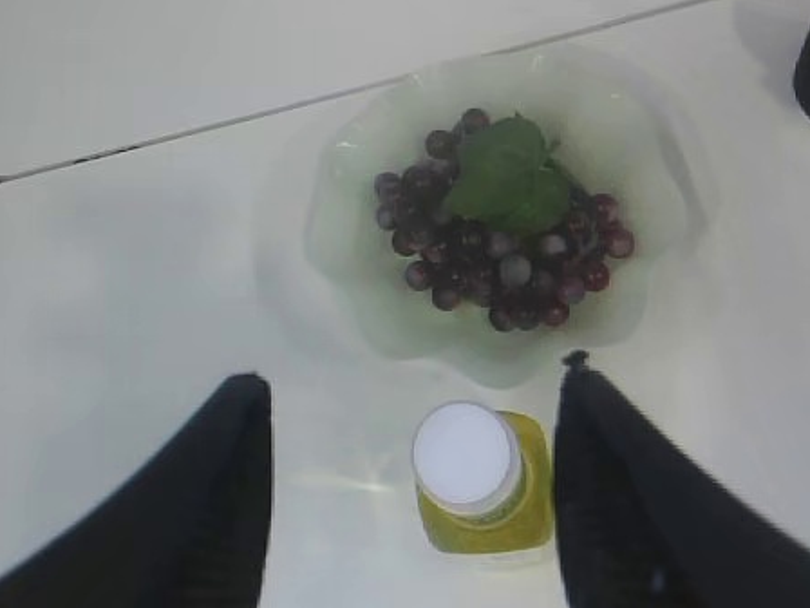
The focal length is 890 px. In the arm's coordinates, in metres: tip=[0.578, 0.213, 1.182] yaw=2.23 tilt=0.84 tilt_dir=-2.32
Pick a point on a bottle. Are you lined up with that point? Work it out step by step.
Bottle: at (480, 476)
Spot straight below the gripper: (538, 593)
Error right in the picture ≈ -0.012 m
Error up in the picture ≈ 0.029 m
Picture right, in the arm's axes = (cos(yaw), sin(yaw)) = (cos(2.23), sin(2.23)) = (-0.612, 0.790)
Picture up, in the arm's axes = (-sin(yaw), cos(yaw)) = (-0.790, -0.612)
Move = error right × picture right + error up × picture up = -0.012 × (-0.612, 0.790) + 0.029 × (-0.790, -0.612) = (-0.016, -0.027) m
New position = tip + move = (0.578, 0.213) + (-0.016, -0.027) = (0.562, 0.186) m
Length of the move = √((-0.016)² + (-0.027)²) = 0.031 m
Lined up (within 0.02 m)? 0.031 ≥ 0.02, so no
